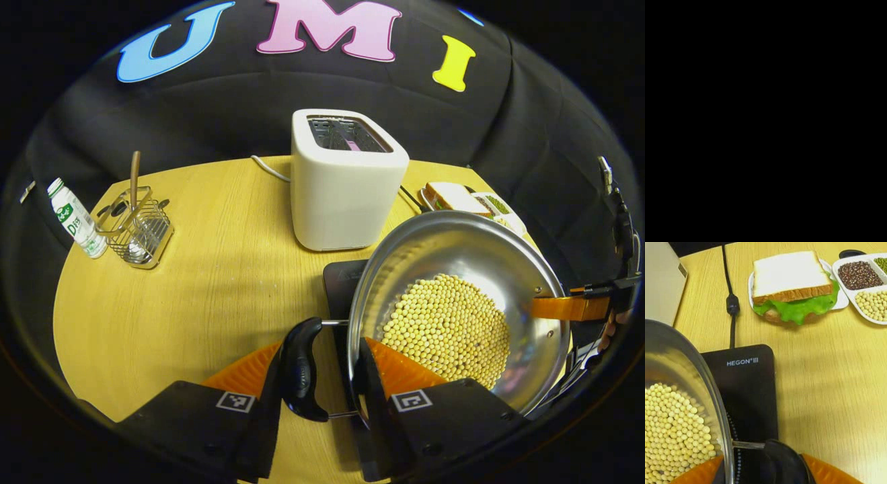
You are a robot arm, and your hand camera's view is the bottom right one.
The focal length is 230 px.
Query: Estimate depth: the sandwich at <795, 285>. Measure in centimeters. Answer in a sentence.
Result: From the viewpoint of this photo, the sandwich at <795, 285> is 27.3 centimeters away.
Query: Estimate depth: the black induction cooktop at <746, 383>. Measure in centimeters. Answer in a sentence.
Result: From the viewpoint of this photo, the black induction cooktop at <746, 383> is 22.6 centimeters away.
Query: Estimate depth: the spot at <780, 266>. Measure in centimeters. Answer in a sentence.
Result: From the viewpoint of this photo, the spot at <780, 266> is 31.0 centimeters away.
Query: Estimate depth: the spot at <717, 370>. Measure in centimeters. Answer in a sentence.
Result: From the viewpoint of this photo, the spot at <717, 370> is 24.1 centimeters away.
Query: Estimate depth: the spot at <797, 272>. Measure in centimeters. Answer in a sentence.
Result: From the viewpoint of this photo, the spot at <797, 272> is 28.9 centimeters away.
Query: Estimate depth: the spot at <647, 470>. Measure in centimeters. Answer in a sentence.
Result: From the viewpoint of this photo, the spot at <647, 470> is 16.7 centimeters away.
